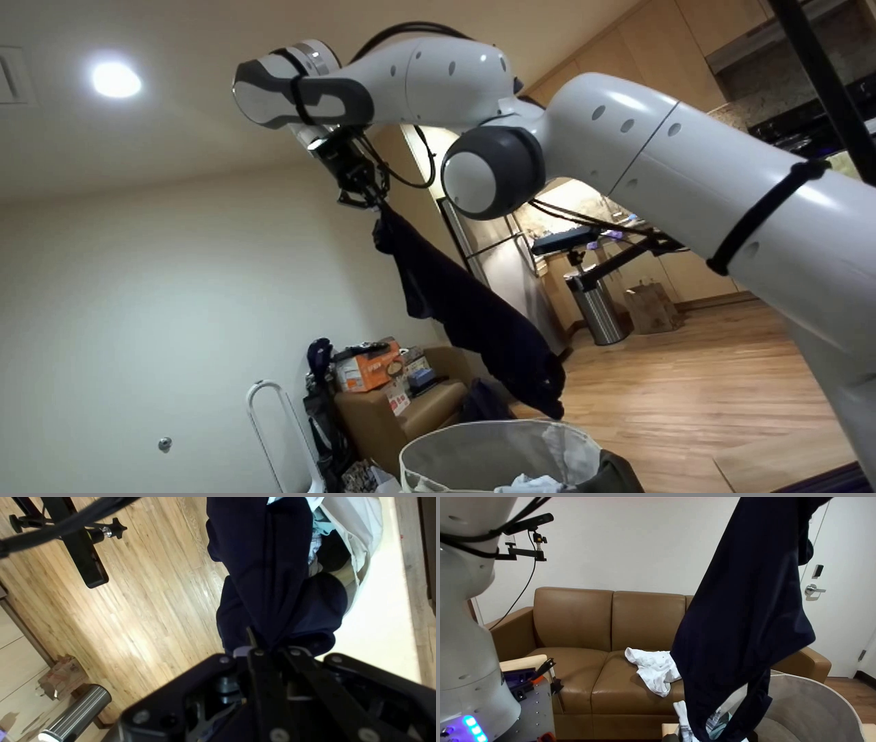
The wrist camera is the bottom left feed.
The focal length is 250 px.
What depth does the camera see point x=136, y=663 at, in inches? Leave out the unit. 92.5
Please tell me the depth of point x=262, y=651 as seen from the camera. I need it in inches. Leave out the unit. 5.2
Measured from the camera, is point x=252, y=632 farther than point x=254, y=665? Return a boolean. True
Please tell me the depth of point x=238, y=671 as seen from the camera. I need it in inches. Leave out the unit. 4.8
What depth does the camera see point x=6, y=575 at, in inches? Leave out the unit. 89.2
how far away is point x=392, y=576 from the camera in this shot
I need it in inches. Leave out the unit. 37.2
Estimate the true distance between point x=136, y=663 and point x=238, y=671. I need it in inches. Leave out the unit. 94.3
